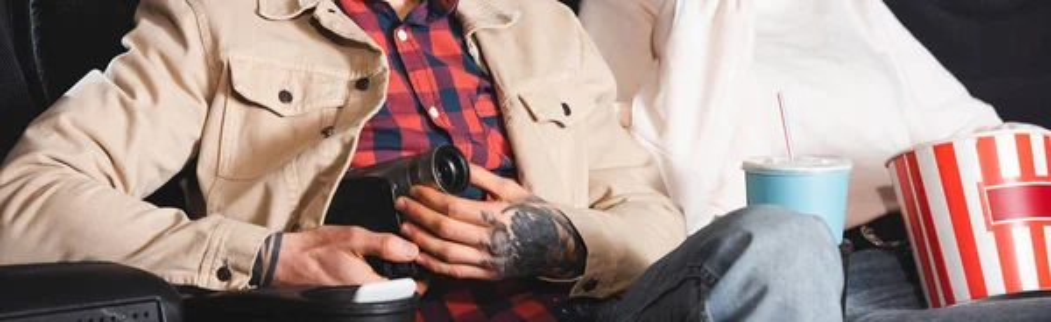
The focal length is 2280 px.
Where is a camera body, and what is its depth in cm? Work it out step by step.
Location: (393, 184)
Opposite edges: (324, 223), (459, 151)
Size in the image = √((459 − 324)² + (223 − 151)²) = 153 px
True size ≈ 13.5 cm
Distance from the camera = focal length × true size ÷ size in the image = 2280 × 13.5 ÷ 153 = 201.2 cm
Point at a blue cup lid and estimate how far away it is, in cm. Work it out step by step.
Location: (796, 165)
Opposite edges: (741, 167), (852, 165)
Size in the image = √((852 − 741)² + (167 − 165)²) = 111 px
True size ≈ 10.7 cm
Distance from the camera = focal length × true size ÷ size in the image = 2280 × 10.7 ÷ 111 = 219.8 cm
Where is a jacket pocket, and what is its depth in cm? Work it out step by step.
Location: (275, 114)
Opposite edges: (219, 163), (330, 69)
Size in the image = √((330 − 219)² + (163 − 69)²) = 145 px
True size ≈ 13.5 cm
Distance from the camera = focal length × true size ÷ size in the image = 2280 × 13.5 ÷ 145 = 212.3 cm
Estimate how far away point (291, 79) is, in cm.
214.2
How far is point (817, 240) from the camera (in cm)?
189.5
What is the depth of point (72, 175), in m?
1.999
